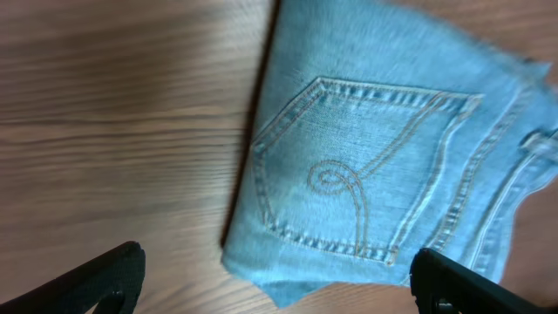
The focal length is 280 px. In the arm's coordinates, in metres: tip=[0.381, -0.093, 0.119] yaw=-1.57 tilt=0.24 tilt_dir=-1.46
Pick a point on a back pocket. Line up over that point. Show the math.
Back pocket: at (350, 148)
Where the gripper would land: (237, 129)
Offset right in the image ≈ 0.068 m
Offset up in the image ≈ -0.001 m
Image right, in the arm's axes = (cos(yaw), sin(yaw)) = (cos(-1.57), sin(-1.57)) = (0.001, -1.000)
Image up, in the arm's axes = (-sin(yaw), cos(yaw)) = (1.000, 0.001)
Move = offset right × image right + offset up × image up = 0.068 × (0.001, -1.000) + (-0.001) × (1.000, 0.001) = (-0.001, -0.068) m
New position = tip + move = (0.381, -0.093) + (-0.001, -0.068) = (0.380, -0.161) m
Length of the move = √((-0.001)² + (-0.068)²) = 0.068 m
Already lined up (within 0.02 m)? 0.068 ≥ 0.02, so no
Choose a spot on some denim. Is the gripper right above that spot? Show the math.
Denim: at (404, 147)
Where the gripper would land: (237, 129)
Offset right in the image ≈ 0.110 m
Offset up in the image ≈ -0.004 m
Image right, in the arm's axes = (cos(yaw), sin(yaw)) = (cos(-1.57), sin(-1.57)) = (0.001, -1.000)
Image up, in the arm's axes = (-sin(yaw), cos(yaw)) = (1.000, 0.001)
Move = offset right × image right + offset up × image up = 0.110 × (0.001, -1.000) + (-0.004) × (1.000, 0.001) = (-0.004, -0.110) m
New position = tip + move = (0.381, -0.093) + (-0.004, -0.110) = (0.377, -0.203) m
Length of the move = √((-0.004)² + (-0.110)²) = 0.110 m
Lined up (within 0.02 m)? 0.110 ≥ 0.02, so no
